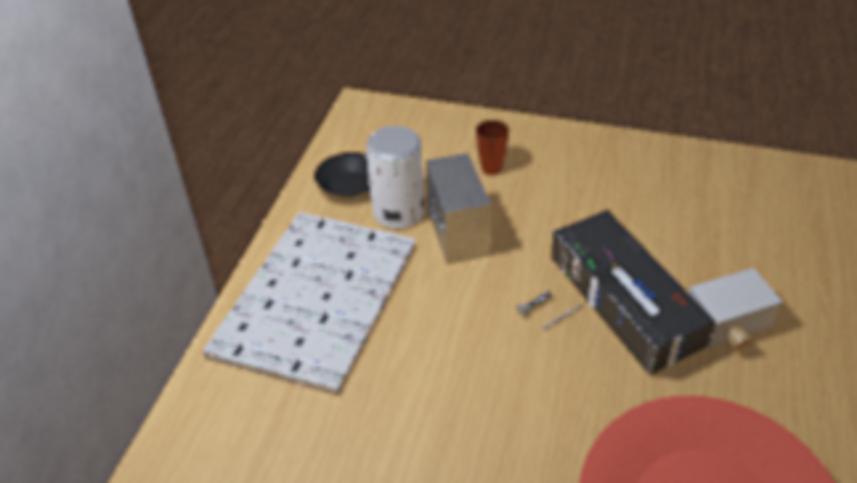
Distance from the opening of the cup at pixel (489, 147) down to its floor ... 6.6 centimetres
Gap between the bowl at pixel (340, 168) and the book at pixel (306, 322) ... 3.6 centimetres
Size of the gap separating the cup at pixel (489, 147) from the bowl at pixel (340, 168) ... 13.0 centimetres
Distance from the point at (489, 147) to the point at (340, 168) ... 21.0 centimetres
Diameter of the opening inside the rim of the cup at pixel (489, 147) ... 4.3 centimetres
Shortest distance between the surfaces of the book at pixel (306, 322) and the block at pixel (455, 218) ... 3.0 centimetres
